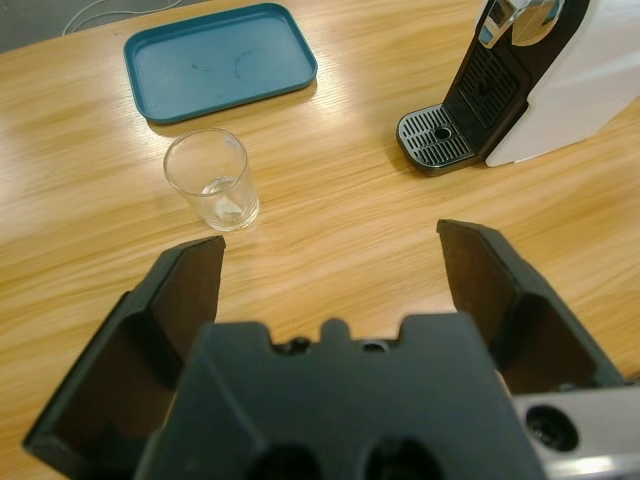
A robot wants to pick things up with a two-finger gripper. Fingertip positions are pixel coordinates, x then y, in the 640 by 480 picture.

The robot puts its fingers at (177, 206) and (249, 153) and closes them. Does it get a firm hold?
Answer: Yes

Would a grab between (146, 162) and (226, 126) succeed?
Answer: No

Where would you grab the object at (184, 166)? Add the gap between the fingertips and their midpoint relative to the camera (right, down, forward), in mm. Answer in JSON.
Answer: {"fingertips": [[170, 195], [255, 158]], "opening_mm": 90, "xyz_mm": [-112, -82, 294]}

